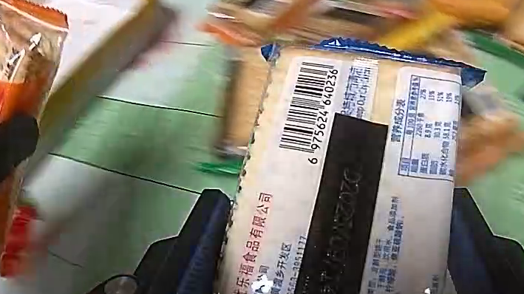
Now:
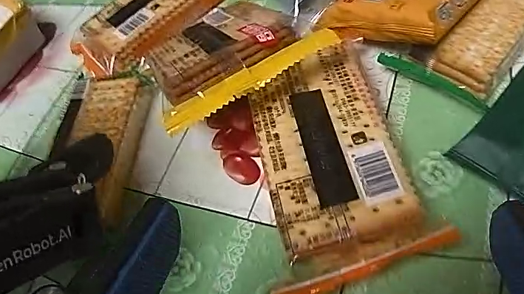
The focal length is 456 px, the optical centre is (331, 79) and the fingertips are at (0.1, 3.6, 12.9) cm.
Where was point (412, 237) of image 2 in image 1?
[514, 141]
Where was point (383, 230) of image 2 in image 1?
[496, 137]
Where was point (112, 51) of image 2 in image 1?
[255, 27]
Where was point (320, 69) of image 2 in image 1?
[432, 40]
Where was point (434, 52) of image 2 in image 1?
[499, 32]
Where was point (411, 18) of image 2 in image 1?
[488, 7]
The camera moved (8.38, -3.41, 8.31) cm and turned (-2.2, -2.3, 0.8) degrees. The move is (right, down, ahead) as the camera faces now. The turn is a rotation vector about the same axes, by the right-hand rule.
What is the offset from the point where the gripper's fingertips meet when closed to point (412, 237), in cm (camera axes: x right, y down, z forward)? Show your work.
In image 1: (514, 141)
Lens distortion: too large to triangulate
Depth by eye ≈ 15.8 cm
Right of the camera ≈ 3.0 cm
Down from the camera ≈ 5.8 cm
Offset = (right, down, depth) − fingertips = (3.0, 5.8, 15.8) − (0.1, 3.6, 12.9) = (2.9, 2.2, 2.9) cm
Would closing now pinch that exact spot? no
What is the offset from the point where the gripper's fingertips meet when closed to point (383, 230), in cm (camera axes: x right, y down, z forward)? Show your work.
In image 1: (496, 137)
Lens distortion: too large to triangulate
Depth by eye ≈ 15.5 cm
Right of the camera ≈ 1.8 cm
Down from the camera ≈ 5.3 cm
Offset = (right, down, depth) − fingertips = (1.8, 5.3, 15.5) − (0.1, 3.6, 12.9) = (1.7, 1.7, 2.6) cm
Would closing now pinch that exact spot? no
